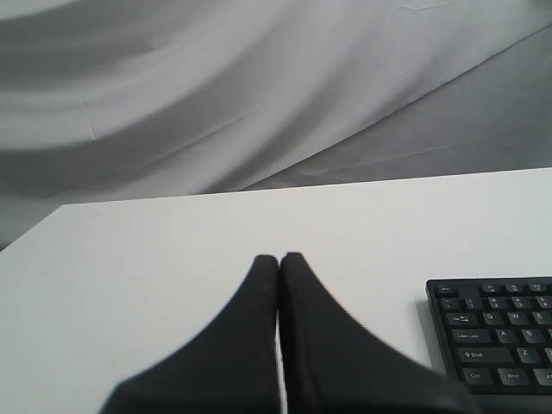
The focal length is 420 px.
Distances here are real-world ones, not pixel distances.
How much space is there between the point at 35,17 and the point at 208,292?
2.585 ft

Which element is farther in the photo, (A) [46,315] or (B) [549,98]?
(B) [549,98]

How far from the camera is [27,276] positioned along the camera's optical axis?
1.780 ft

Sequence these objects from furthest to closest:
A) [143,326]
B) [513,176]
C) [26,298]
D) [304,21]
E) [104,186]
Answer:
[104,186], [304,21], [513,176], [26,298], [143,326]

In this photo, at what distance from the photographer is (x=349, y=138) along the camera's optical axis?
3.614 ft

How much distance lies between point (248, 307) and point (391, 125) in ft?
3.463

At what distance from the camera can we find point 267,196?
2.119 ft

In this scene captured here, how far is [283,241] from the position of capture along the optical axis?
0.534 metres

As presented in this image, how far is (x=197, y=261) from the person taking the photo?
52.0 centimetres

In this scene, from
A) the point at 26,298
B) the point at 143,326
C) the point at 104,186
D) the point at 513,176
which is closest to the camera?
the point at 143,326

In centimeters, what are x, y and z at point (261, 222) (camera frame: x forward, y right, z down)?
(58.2, -1.7, 4.8)

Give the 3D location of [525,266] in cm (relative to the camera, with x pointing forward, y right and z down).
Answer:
(43.1, 25.2, 7.9)

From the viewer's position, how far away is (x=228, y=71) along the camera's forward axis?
1009mm

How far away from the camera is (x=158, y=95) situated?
1028mm

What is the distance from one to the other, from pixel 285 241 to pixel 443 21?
2.370 ft

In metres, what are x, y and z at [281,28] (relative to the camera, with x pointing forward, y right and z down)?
(0.974, 0.016, -0.365)

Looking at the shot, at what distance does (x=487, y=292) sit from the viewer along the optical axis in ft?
1.184

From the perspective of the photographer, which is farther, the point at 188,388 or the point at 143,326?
the point at 143,326

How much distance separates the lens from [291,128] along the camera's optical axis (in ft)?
3.580

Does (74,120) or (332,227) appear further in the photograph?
(74,120)

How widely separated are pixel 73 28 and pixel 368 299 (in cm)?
87.7

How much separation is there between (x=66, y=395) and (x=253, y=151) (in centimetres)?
80.3

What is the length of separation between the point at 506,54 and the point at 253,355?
1117 millimetres
